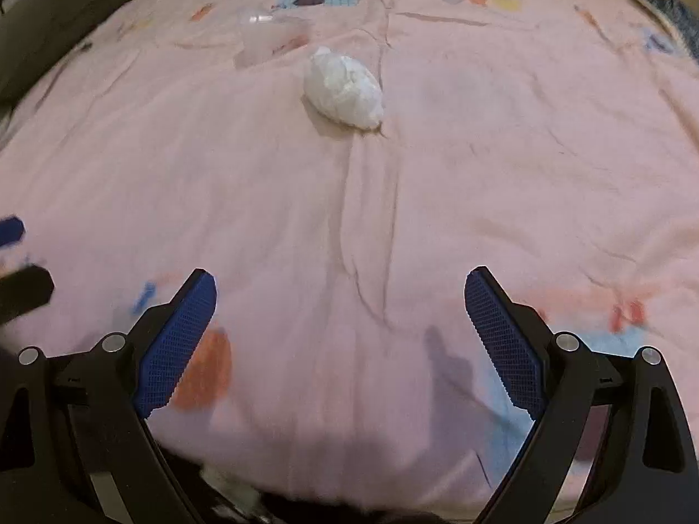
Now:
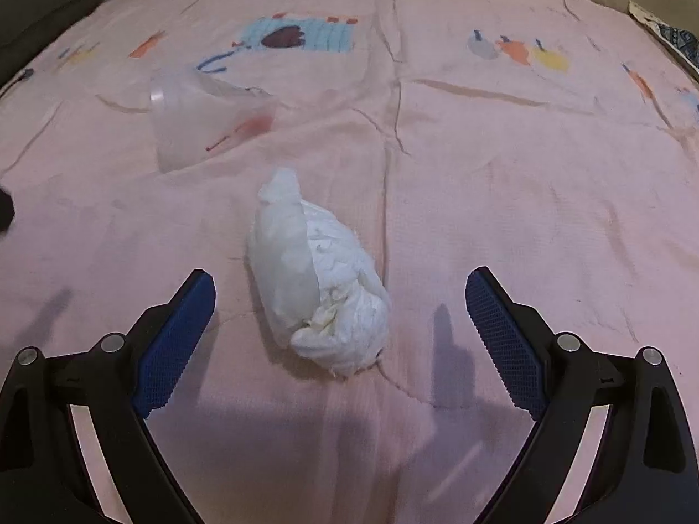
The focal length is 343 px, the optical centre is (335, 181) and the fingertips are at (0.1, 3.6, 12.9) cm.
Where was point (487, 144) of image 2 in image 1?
[445, 45]
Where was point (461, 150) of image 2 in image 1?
[426, 45]
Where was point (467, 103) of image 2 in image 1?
[432, 24]
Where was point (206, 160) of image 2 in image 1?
[270, 60]
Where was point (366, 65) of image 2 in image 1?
[367, 10]
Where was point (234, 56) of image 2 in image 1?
[275, 13]
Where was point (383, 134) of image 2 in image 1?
[378, 41]
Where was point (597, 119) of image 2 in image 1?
[534, 34]
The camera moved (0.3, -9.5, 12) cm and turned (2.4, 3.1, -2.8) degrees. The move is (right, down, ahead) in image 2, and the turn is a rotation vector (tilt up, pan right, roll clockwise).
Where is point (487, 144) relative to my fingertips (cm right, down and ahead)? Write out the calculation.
Match in image 1: (445, 45)
Lens distortion: too large to triangulate
Estimated depth ≈ 19.6 cm
Right of the camera ≈ 9.4 cm
Down from the camera ≈ -2.3 cm
From the fingertips = (right, down, depth) - fingertips = (9.4, -2.3, 19.6) - (0.1, 3.6, 12.9) = (9.3, -5.9, 6.7) cm
Between the fingers? no
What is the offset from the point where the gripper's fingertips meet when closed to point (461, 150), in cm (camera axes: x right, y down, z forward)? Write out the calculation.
Match in image 1: (426, 45)
Lens distortion: too large to triangulate
Estimated depth ≈ 19.3 cm
Right of the camera ≈ 7.5 cm
Down from the camera ≈ -1.9 cm
From the fingertips = (right, down, depth) - fingertips = (7.5, -1.9, 19.3) - (0.1, 3.6, 12.9) = (7.4, -5.5, 6.4) cm
Between the fingers? no
